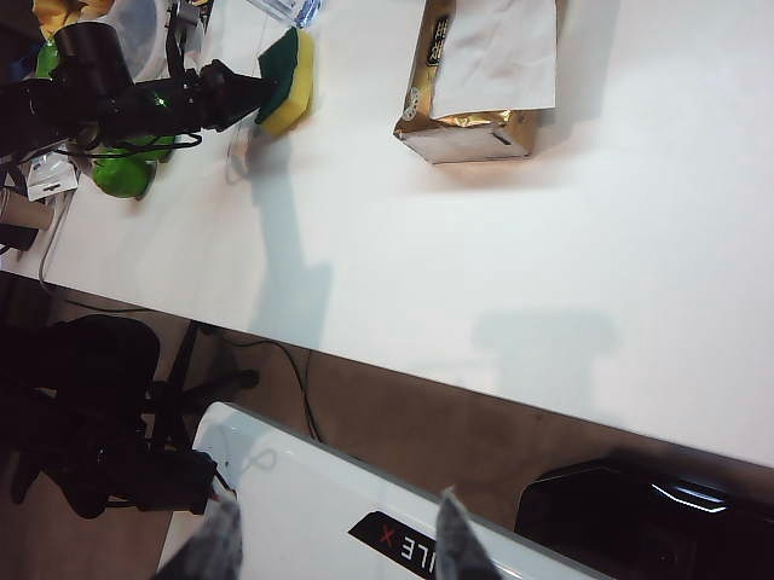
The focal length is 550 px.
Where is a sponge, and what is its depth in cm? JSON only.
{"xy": [286, 61], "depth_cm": 62.2}
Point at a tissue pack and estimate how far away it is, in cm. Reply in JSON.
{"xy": [474, 135], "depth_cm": 39.5}
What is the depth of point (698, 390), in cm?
30.0
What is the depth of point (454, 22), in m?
0.40
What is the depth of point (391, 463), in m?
1.46
